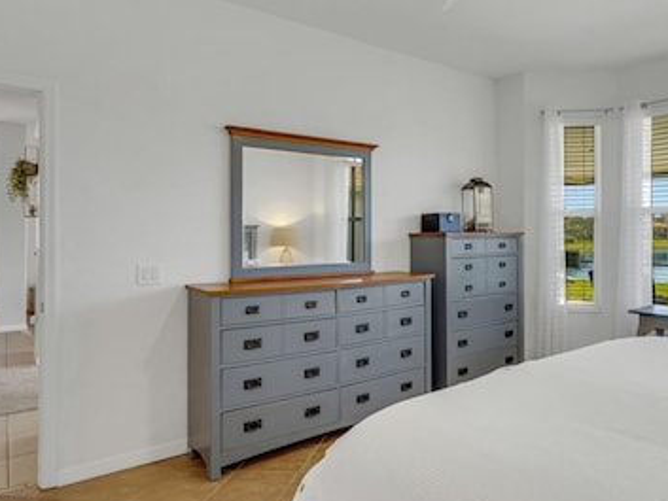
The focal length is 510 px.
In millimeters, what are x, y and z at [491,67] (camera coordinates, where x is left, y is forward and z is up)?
(-1341, 4129, 1558)

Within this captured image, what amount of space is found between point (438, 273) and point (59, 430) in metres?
2.38

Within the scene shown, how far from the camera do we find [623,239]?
3.75m

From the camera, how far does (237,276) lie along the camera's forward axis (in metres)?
3.33

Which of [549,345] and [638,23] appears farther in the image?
[549,345]

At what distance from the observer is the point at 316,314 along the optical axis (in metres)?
3.13

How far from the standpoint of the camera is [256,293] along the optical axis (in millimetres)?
2956

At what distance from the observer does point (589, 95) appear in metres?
4.00

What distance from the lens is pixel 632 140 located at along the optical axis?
12.1 feet

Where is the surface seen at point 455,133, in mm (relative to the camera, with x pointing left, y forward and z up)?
(-1060, 4275, 1012)

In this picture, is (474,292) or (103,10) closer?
(103,10)

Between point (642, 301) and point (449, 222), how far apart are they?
65.7 inches

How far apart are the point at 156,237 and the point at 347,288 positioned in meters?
1.10

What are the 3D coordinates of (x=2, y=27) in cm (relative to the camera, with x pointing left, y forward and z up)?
(152, 283, 107)

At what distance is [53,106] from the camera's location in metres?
2.91

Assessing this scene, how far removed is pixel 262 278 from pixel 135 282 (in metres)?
0.68

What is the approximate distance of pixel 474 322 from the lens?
3.86 m

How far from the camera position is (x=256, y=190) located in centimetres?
341

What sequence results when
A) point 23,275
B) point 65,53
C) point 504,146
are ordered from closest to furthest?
point 65,53
point 504,146
point 23,275

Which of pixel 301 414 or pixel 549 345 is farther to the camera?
pixel 549 345

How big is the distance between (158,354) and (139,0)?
1.95 meters

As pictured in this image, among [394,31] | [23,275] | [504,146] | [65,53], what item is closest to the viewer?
[65,53]

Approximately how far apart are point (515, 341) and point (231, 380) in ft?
7.76
